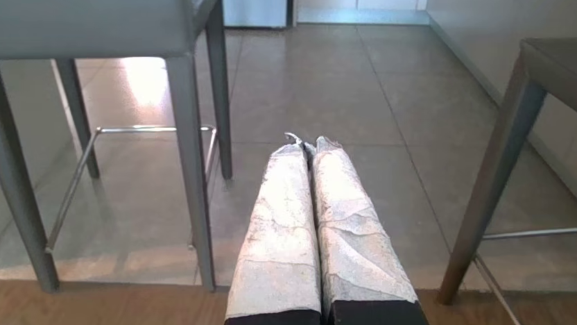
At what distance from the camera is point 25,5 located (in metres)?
0.62

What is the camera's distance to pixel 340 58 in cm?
216.6

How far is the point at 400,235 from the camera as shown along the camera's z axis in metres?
1.16

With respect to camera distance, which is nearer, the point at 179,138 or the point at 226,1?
the point at 179,138

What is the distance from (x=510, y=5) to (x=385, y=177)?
778 mm

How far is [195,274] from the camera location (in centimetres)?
101.8

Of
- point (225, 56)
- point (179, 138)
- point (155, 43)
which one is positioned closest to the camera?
point (155, 43)

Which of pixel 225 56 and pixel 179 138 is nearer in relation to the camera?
pixel 179 138

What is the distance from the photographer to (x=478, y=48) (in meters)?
1.84

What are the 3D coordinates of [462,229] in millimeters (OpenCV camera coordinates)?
(338, 131, 883)

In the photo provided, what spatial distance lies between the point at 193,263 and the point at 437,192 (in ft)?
2.37

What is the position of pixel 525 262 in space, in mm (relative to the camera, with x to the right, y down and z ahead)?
(570, 240, 1089)

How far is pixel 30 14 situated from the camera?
625mm

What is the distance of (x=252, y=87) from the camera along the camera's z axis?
1.87 m

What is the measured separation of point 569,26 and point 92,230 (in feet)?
4.56

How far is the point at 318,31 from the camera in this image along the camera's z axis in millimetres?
2482

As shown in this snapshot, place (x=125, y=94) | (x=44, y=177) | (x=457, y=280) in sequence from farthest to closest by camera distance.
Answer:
1. (x=125, y=94)
2. (x=44, y=177)
3. (x=457, y=280)

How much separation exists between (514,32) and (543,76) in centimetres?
105.2

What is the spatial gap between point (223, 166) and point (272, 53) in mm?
1052

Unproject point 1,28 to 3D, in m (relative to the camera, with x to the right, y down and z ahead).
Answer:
(-0.416, -0.193, 0.631)

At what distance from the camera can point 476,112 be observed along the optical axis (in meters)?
1.72

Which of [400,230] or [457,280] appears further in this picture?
[400,230]

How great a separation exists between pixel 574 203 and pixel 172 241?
1101 mm
